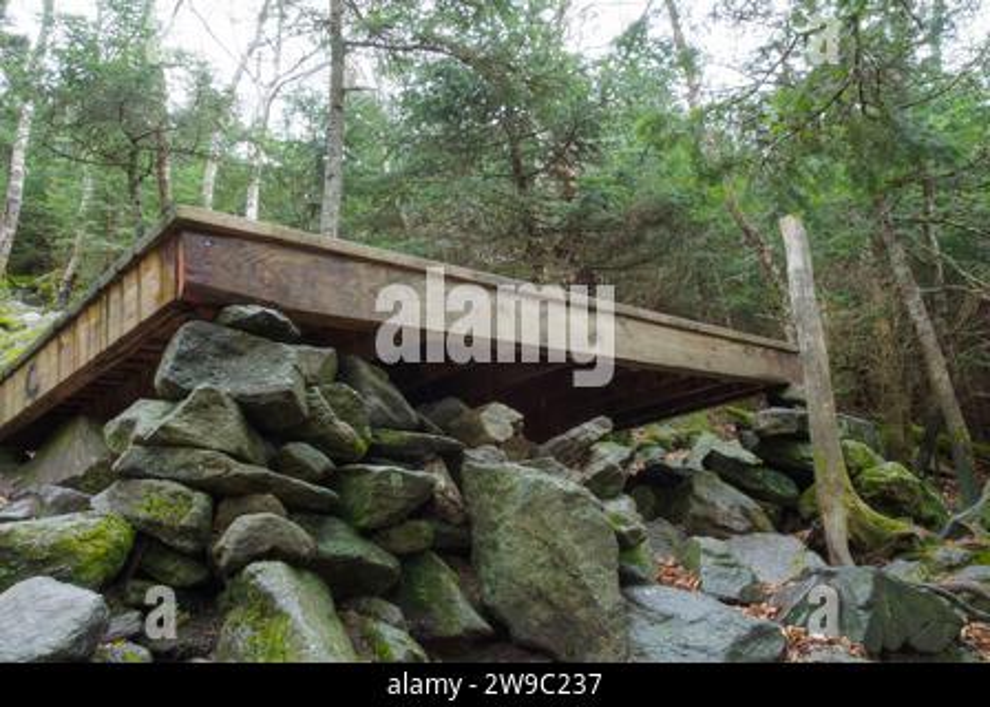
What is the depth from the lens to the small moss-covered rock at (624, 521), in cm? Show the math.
Edges: (616, 496), (636, 546)
Physical size across the view ≈ 28.7 cm
Size in the image = sqrt((636 - 616)^2 + (546 - 496)^2) = 54 px
Focal length ≈ 750 px
Depth = focal length * physical size / size in the image = 750 * 28.7 / 54 = 398.6 cm
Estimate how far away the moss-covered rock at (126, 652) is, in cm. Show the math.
Edges: (92, 655), (153, 656)
Physical size across the view ≈ 19.4 cm
Size in the image = sqrt((153 - 92)^2 + (656 - 655)^2) = 61 px
Depth = focal length * physical size / size in the image = 750 * 19.4 / 61 = 238.5 cm
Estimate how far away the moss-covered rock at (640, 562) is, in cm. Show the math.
Edges: (643, 539), (643, 584)
Physical size across the view ≈ 23.5 cm
Size in the image = 584 - 539 = 45 px
Depth = focal length * physical size / size in the image = 750 * 23.5 / 45 = 391.7 cm
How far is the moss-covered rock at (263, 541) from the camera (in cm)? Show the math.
Edges: (211, 557), (313, 537)
Physical size across the view ≈ 37.6 cm
Size in the image = sqrt((313 - 211)^2 + (557 - 537)^2) = 104 px
Depth = focal length * physical size / size in the image = 750 * 37.6 / 104 = 271.2 cm
